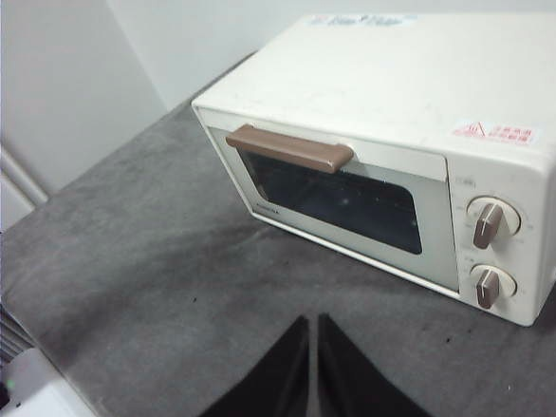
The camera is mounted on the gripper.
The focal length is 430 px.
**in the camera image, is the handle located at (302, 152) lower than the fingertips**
no

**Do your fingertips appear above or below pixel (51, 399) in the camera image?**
above

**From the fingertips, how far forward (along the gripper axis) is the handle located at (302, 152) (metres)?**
0.253 metres

